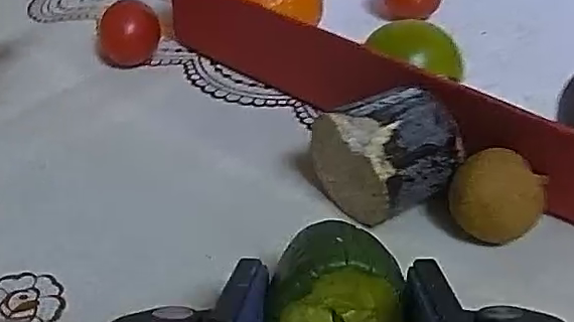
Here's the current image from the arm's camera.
[request] Which of the two gets the larger horizontal pixel coordinate, the small brown fruit at (497, 197) or the red tomato at (129, 29)?
[reply] the small brown fruit
[request] If a scanner moves across this frame right to left, which of the small brown fruit at (497, 197) or the red tomato at (129, 29) gets scanned earlier?
[reply] the small brown fruit
